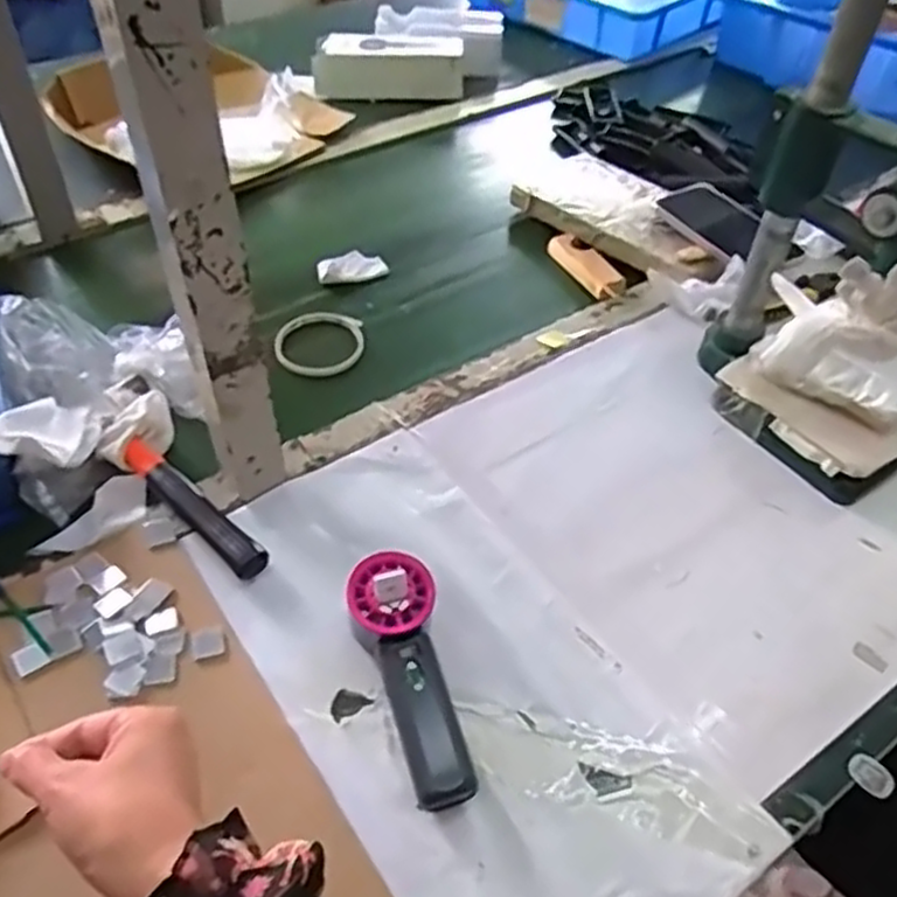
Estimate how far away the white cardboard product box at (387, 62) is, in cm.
111.9
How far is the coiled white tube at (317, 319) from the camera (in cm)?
78.3
